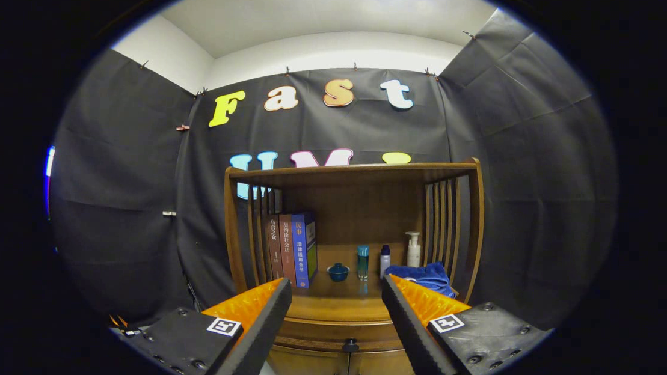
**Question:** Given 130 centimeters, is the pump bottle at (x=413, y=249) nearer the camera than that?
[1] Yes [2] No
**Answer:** [1] Yes

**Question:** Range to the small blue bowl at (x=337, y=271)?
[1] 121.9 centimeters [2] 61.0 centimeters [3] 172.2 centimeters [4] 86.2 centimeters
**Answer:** [2] 61.0 centimeters

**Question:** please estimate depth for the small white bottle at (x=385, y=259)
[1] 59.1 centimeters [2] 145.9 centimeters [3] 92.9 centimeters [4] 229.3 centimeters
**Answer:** [1] 59.1 centimeters

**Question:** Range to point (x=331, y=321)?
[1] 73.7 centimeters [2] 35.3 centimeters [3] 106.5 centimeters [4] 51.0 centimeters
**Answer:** [2] 35.3 centimeters

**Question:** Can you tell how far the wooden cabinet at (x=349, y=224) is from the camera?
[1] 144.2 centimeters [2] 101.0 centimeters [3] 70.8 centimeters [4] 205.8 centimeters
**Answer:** [3] 70.8 centimeters

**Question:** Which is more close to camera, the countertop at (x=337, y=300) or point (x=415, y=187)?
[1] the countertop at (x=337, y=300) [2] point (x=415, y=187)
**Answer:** [1] the countertop at (x=337, y=300)

